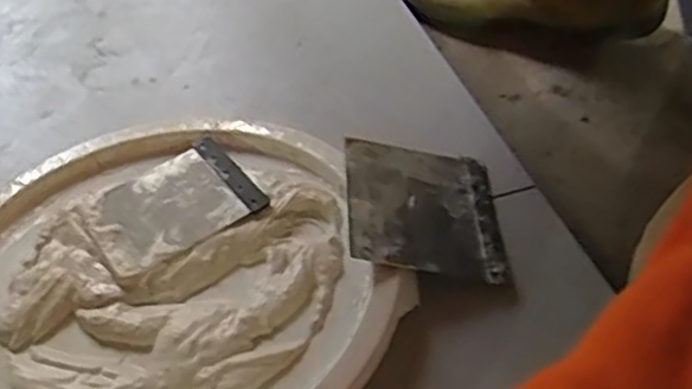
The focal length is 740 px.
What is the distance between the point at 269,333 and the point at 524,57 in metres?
0.380

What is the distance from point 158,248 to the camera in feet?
1.546

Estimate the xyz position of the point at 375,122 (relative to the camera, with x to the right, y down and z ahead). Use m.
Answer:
(0.023, -0.056, 0.588)

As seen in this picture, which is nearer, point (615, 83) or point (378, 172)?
point (378, 172)

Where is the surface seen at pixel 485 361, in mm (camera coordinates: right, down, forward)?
(81, 97, 427)

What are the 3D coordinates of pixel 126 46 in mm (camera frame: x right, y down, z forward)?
(-196, -132, 680)

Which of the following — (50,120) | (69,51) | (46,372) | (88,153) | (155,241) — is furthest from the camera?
(69,51)

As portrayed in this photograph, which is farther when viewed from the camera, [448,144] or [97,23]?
[97,23]

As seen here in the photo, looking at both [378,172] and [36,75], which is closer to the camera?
[378,172]

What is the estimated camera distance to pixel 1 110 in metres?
0.622

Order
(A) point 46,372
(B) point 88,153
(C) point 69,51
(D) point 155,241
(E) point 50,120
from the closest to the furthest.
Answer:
(A) point 46,372, (D) point 155,241, (B) point 88,153, (E) point 50,120, (C) point 69,51

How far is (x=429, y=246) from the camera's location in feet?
1.526

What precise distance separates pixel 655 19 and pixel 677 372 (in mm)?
550

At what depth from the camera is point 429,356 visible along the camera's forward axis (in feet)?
1.411

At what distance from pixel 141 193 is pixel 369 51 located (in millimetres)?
253

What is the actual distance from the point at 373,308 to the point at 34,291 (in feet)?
0.689

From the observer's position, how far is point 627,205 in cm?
53.3

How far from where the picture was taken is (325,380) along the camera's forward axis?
396mm

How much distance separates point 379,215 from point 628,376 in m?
0.285

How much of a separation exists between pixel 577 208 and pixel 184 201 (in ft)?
0.921

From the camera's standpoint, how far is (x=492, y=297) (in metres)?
0.456

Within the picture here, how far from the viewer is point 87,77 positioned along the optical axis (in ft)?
2.134

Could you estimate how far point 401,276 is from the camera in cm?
44.4
